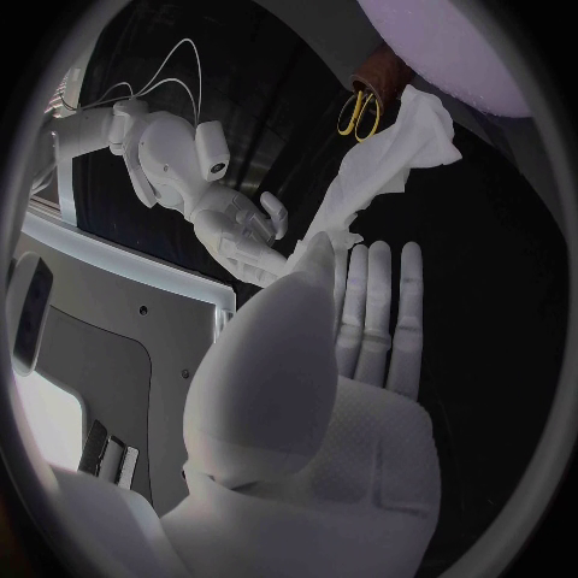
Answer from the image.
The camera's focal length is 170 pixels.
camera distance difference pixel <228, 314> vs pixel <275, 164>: 45.5 cm.
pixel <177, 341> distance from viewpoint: 109.0 cm.
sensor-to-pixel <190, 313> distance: 123.5 cm.
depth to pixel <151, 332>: 96.9 cm.
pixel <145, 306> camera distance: 99.7 cm.
